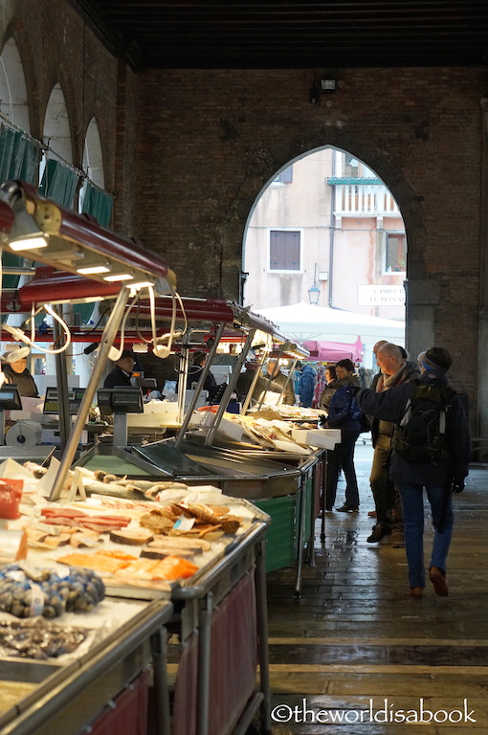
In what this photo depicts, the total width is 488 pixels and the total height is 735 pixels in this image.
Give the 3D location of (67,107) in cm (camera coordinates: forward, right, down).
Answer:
(1292, -234, -345)

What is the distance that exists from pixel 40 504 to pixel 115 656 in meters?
1.61

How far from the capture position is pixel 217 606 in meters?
3.07

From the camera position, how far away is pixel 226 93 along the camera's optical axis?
15.8 metres

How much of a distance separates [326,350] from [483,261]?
200 inches

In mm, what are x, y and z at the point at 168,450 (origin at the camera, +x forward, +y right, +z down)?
(5488, -423, 467)

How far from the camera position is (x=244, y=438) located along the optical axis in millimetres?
7023

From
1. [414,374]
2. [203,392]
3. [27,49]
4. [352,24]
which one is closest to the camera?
[414,374]

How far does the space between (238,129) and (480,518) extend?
8.44 m

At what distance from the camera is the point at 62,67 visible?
1248cm

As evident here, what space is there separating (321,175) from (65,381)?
28.1 m

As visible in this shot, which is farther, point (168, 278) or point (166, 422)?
point (166, 422)

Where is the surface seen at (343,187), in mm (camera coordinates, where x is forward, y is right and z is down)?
(31984, 3285, -5926)

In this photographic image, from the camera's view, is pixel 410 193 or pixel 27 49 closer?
pixel 27 49

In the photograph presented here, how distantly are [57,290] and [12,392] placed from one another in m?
1.86

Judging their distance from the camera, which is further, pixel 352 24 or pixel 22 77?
pixel 352 24

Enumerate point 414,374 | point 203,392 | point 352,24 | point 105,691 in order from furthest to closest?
1. point 352,24
2. point 203,392
3. point 414,374
4. point 105,691

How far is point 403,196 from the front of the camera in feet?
51.1

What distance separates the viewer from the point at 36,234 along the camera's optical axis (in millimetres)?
2383

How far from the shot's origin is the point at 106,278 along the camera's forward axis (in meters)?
3.26

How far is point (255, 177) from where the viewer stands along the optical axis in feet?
51.8

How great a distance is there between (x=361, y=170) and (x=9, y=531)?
30.4 meters

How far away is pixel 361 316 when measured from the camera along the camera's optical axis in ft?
63.3
